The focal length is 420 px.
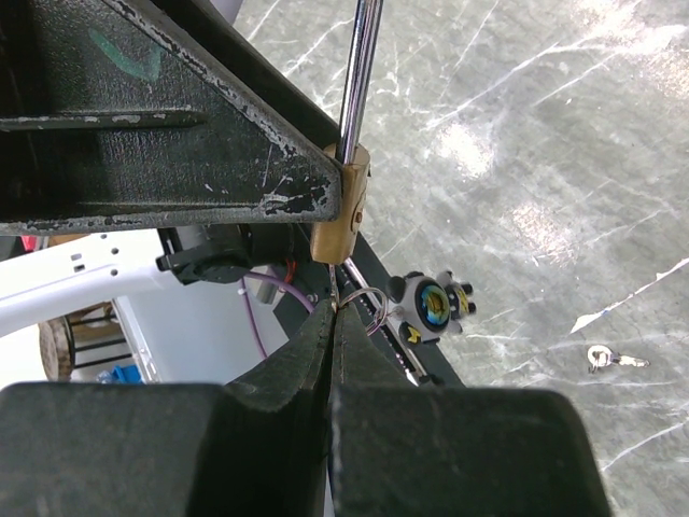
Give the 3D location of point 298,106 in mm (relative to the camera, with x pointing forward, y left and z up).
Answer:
(123, 16, 44)

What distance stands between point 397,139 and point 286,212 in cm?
30.2

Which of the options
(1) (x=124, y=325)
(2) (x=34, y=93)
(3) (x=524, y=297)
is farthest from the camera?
(1) (x=124, y=325)

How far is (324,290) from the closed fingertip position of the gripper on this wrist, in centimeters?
30.3

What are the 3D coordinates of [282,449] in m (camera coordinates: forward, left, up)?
(0.052, 0.009, -0.024)

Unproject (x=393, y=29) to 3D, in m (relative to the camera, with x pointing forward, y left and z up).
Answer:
(0.372, -0.036, 0.200)

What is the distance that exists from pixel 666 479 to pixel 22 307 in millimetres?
482

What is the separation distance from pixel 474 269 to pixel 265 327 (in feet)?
0.967

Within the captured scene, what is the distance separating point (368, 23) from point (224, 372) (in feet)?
1.955

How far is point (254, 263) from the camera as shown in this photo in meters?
0.438

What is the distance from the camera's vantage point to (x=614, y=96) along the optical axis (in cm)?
26.9

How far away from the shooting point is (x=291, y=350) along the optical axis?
0.097 metres

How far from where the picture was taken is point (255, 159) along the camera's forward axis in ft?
0.320

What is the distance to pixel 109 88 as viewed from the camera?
9.5 cm

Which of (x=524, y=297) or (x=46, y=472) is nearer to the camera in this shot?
(x=46, y=472)

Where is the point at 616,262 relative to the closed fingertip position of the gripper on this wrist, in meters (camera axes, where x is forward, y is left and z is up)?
(0.129, -0.180, 0.014)

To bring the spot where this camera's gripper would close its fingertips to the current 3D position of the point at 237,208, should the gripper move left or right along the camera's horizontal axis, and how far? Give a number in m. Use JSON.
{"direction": "left", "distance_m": 0.022}

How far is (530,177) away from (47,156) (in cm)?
29.3

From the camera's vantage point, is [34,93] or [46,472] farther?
[34,93]

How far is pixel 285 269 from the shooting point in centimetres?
48.1

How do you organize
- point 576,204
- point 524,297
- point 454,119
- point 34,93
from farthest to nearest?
1. point 454,119
2. point 524,297
3. point 576,204
4. point 34,93

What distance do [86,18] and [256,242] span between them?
346mm

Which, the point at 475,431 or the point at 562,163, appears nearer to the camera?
the point at 475,431

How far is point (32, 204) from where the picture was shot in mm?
100

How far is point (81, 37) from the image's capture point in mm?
91

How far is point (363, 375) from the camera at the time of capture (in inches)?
3.22

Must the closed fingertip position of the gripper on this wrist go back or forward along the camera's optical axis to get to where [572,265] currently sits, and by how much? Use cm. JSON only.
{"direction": "forward", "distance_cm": 14.7}
